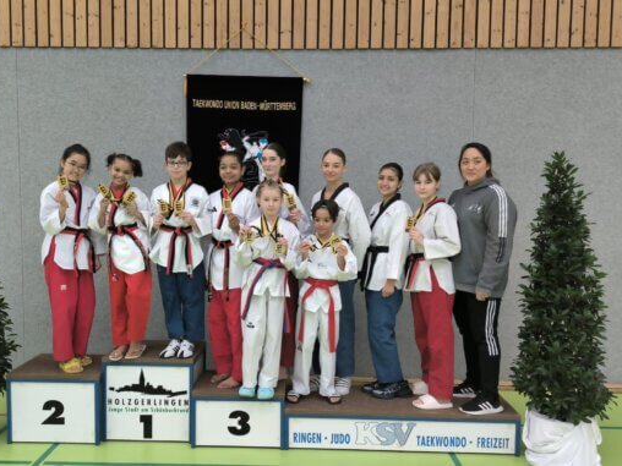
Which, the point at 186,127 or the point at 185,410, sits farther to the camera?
the point at 186,127

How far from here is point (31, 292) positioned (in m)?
4.75

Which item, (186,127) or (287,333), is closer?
(287,333)

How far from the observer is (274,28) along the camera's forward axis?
15.3 feet

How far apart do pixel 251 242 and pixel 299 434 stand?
1269 mm

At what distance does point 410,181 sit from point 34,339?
362 cm

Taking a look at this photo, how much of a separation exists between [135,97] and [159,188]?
1404mm

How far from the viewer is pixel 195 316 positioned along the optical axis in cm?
384

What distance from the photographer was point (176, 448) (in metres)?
3.47

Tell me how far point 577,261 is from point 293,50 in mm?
2823

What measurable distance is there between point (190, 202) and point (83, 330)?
1172 mm

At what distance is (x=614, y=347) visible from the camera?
4.94 m

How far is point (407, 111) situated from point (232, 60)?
1.58 meters

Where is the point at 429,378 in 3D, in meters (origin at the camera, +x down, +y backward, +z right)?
(0.97, -3.69, 0.79)

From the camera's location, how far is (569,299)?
130 inches

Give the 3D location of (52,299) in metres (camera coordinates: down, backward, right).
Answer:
(0.44, -3.57, -1.73)

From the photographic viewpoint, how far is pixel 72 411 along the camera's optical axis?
137 inches

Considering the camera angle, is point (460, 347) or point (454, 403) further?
point (460, 347)

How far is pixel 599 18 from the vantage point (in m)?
4.75

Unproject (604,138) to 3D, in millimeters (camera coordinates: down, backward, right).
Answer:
(-811, -4825, 2515)

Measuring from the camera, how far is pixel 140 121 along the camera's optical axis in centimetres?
468
